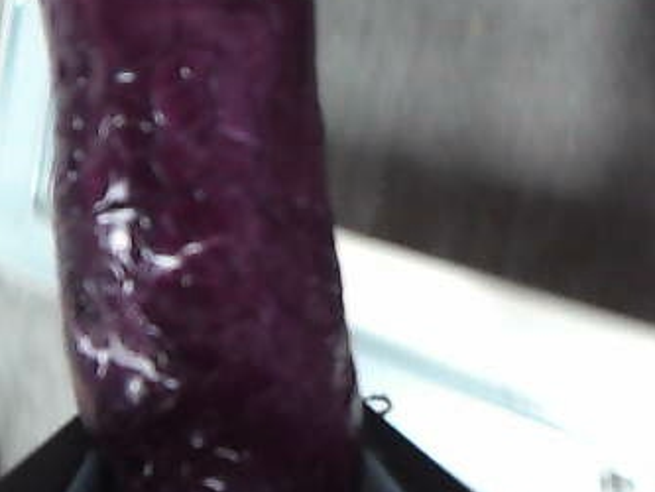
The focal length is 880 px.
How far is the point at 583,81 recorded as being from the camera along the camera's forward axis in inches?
8.51

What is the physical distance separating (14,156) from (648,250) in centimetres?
17.7

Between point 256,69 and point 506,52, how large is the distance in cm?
14.1

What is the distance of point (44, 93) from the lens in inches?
10.11

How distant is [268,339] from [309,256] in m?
0.011

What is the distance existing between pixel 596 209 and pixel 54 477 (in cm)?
15.3

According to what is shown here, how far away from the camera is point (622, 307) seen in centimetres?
21.4

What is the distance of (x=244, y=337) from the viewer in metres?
0.099

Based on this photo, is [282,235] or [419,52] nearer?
[282,235]

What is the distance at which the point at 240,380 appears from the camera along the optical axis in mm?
99

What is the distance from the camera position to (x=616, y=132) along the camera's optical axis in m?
0.213

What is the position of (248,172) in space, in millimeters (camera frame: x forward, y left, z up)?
(97, 9, 8)

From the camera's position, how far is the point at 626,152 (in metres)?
0.212

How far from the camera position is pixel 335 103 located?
252mm

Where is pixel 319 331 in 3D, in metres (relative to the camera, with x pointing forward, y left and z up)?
(0.103, 0.001, -0.010)

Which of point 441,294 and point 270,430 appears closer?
point 270,430

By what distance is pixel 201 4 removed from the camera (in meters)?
0.094

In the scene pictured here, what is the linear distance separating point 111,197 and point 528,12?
0.154 metres

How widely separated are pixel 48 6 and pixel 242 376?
47 millimetres

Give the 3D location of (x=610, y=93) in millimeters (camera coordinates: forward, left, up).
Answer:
(213, -65, 35)

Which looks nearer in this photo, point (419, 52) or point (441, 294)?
point (441, 294)

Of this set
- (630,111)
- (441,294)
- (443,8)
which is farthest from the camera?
(443,8)

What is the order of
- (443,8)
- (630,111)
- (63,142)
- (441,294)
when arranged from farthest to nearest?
(443,8) > (630,111) > (441,294) > (63,142)
